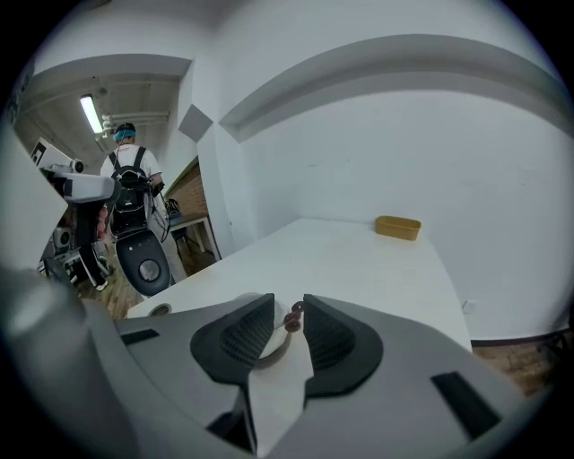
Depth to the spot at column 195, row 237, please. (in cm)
237.2
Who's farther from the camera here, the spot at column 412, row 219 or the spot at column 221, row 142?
spot at column 221, row 142
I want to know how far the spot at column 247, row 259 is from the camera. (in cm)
41.3
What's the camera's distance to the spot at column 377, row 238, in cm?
43.2
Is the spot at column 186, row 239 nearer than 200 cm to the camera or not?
no
